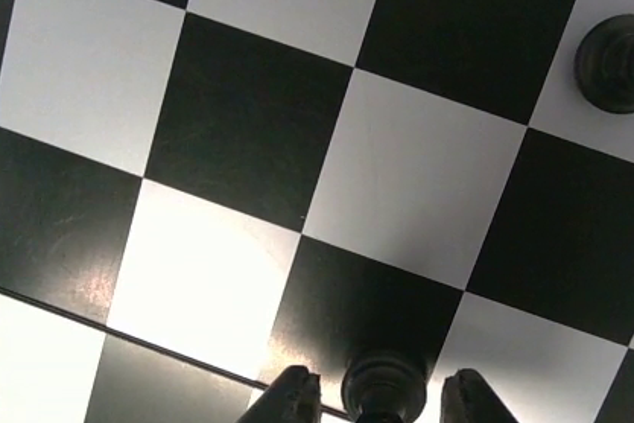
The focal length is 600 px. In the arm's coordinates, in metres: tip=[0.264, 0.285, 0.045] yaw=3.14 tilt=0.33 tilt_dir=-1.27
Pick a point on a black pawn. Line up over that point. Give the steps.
Black pawn: pixel (630, 63)
Spot straight below the gripper: (395, 351)
Error right in the picture ≈ 0.036 m
Error up in the picture ≈ 0.051 m
Picture right, in the arm's axes = (cos(yaw), sin(yaw)) = (cos(3.14), sin(3.14)) = (-1.000, 0.002)
Picture up, in the arm's axes = (-sin(yaw), cos(yaw)) = (-0.002, -1.000)
Move = error right × picture right + error up × picture up = 0.036 × (-1.000, 0.002) + 0.051 × (-0.002, -1.000) = (-0.036, -0.051) m
New position = tip + move = (0.264, 0.285) + (-0.036, -0.051) = (0.228, 0.234) m
Distance to move = √((-0.036)² + (-0.051)²) = 0.062 m
Lined up already (within 0.02 m)? 0.062 ≥ 0.02, so no
